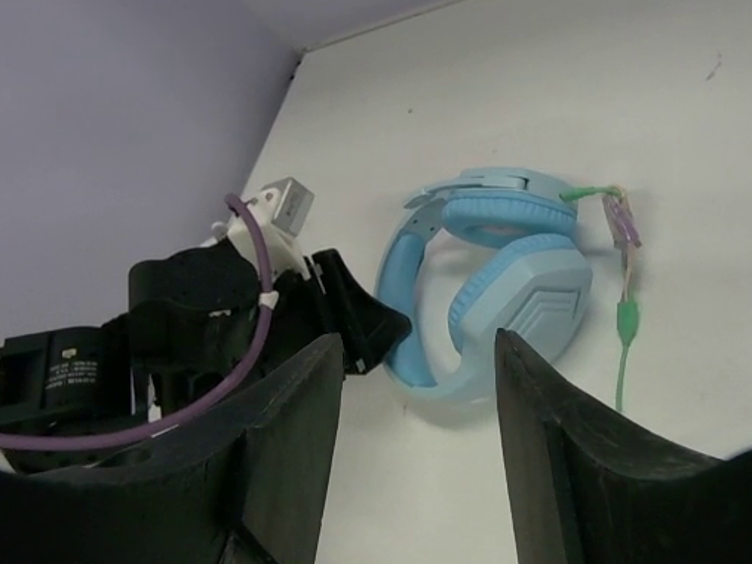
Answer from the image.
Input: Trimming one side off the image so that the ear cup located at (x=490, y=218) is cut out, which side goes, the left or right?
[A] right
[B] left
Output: [A]
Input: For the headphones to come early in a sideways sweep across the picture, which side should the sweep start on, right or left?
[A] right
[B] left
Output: [A]
